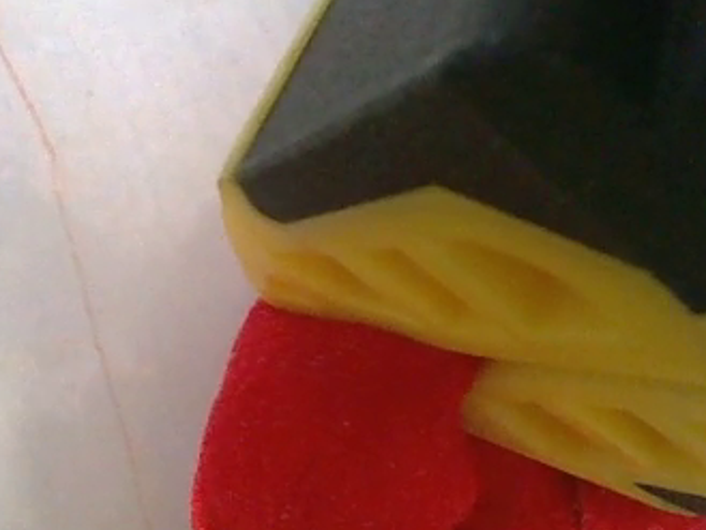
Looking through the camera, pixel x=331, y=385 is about 7.9 cm away.
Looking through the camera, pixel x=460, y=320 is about 6.2 cm away.
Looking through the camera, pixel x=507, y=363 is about 7.1 cm away.
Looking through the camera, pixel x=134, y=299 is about 11.0 cm away.
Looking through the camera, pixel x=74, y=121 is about 11.3 cm away.
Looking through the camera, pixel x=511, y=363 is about 7.0 cm away.
